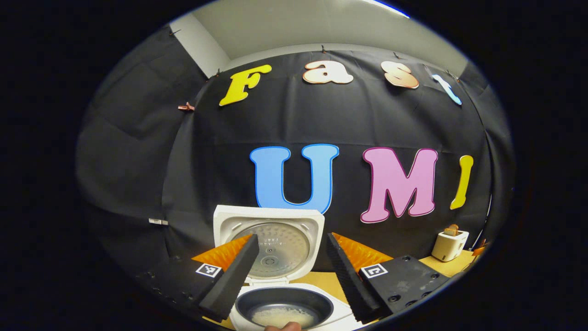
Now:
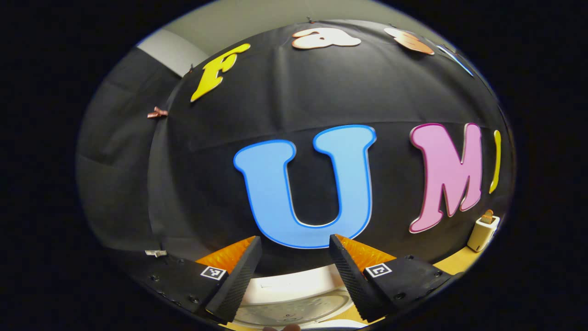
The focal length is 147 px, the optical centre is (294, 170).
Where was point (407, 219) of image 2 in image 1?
[359, 210]
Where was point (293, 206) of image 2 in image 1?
[283, 190]
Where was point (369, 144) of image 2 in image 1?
[334, 156]
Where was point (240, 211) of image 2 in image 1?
[245, 190]
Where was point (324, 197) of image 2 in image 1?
[302, 185]
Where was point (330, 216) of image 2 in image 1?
[305, 198]
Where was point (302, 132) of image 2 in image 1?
[296, 144]
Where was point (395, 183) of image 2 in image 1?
[349, 182]
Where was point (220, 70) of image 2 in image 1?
[246, 85]
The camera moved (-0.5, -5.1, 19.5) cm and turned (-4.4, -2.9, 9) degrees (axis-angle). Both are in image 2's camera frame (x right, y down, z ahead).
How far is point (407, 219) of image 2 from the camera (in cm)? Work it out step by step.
Same point in image 1: (359, 210)
Lens distortion: too large to triangulate
Depth ≈ 24.5 cm
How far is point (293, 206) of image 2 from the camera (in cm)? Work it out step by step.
Same point in image 1: (283, 190)
Lens distortion: too large to triangulate
Depth ≈ 30.4 cm
